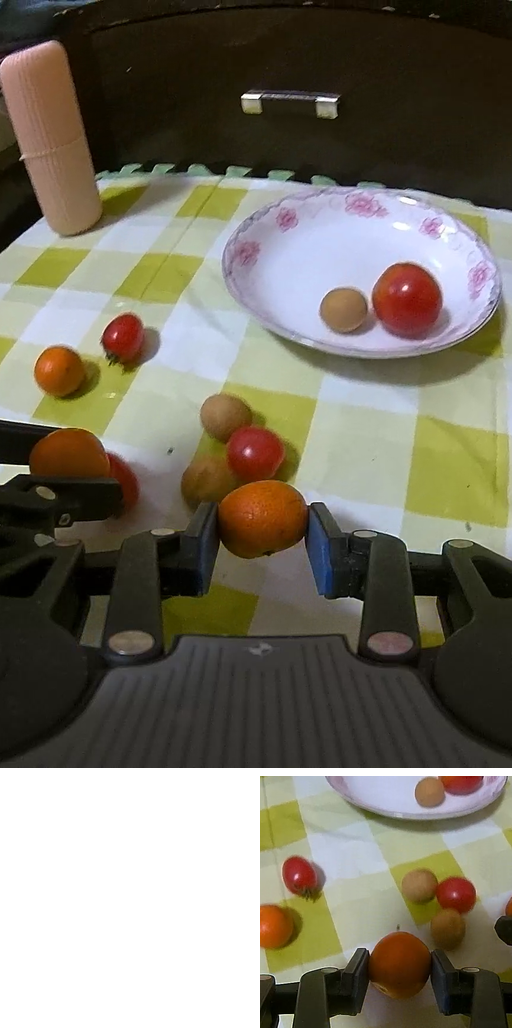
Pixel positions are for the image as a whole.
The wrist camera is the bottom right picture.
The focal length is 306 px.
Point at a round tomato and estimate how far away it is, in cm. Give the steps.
Pixel: (456, 894)
Edge pixels: (437, 888), (476, 899)
Size in the image = √((476 - 437)² + (899 - 888)²) = 41 px
Physical size ≈ 3.0 cm
Depth = focal length · physical size / size in the image = 306 · 3.0 / 41 = 22.4 cm
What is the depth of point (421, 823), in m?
0.28
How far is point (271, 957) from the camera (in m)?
0.20
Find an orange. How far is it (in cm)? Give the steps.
Pixel: (400, 964)
Edge pixels: (396, 998), (403, 931)
Size in the image = √((403 - 396)² + (998 - 931)²) = 67 px
Physical size ≈ 3.3 cm
Depth = focal length · physical size / size in the image = 306 · 3.3 / 67 = 15.1 cm
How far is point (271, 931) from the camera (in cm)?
19.1
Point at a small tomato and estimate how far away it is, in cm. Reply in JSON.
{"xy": [299, 874], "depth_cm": 21.7}
